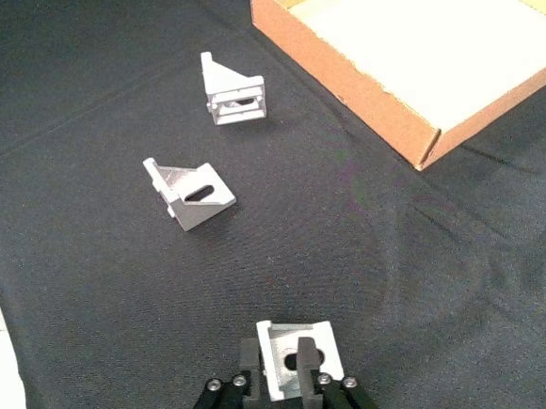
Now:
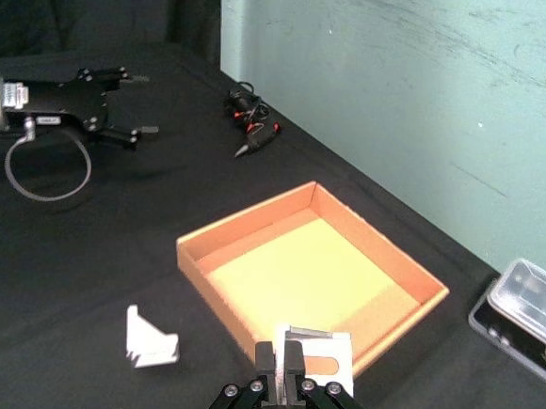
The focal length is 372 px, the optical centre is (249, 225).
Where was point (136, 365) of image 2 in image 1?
[218, 121]
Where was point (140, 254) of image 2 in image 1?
[208, 17]
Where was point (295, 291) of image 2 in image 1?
[403, 38]
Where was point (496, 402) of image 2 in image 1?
out of view
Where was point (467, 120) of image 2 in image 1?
out of view
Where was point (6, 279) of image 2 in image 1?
[68, 56]
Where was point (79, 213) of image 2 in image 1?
out of view
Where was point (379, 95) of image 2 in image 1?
out of view
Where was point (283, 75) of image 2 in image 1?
out of view
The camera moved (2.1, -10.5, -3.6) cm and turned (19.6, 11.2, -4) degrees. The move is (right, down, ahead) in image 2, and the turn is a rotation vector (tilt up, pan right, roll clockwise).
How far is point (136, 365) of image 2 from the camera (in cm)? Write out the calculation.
Match in image 1: (218, 121)
Lens distortion: small
Corrected for the turn = (218, 121) rotated by (-19.6, -11.2, 4) degrees = (147, 245)
Parallax in y = 245 − 365 = -120 px
Pixels from centre = 245 − 225 = 20 px
Depth = (focal length × move down − pixels from centre × move ahead) / parallax = (372 × (-10.5) − 20 × (-3.6)) / (-120) = (-3906 − (-72)) / (-120) = -3834 / (-120) = 31.9 cm
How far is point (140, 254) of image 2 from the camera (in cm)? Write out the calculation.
Match in image 1: (208, 17)
Lens distortion: small
Corrected for the turn = (208, 17) rotated by (-19.6, -11.2, 4) degrees = (150, 153)
Parallax in y = 153 − 254 = -101 px
Pixels from centre = 153 − 225 = -72 px
Depth = (focal length × move down − pixels from centre × move ahead) / parallax = (372 × (-10.5) − (-72) × (-3.6)) / (-101) = (-3906 − 259.2) / (-101) = -4165.2 / (-101) = 41.2 cm
